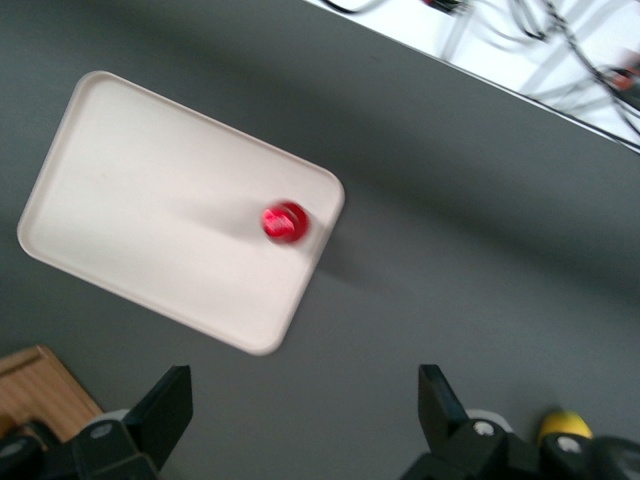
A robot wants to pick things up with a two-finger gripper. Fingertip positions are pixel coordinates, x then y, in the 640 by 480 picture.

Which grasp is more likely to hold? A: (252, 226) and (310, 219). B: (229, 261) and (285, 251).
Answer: A

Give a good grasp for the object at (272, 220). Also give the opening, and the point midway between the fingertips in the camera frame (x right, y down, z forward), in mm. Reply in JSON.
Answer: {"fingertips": [[285, 253], [289, 192]], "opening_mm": 61, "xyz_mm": [-37, -18, 386]}

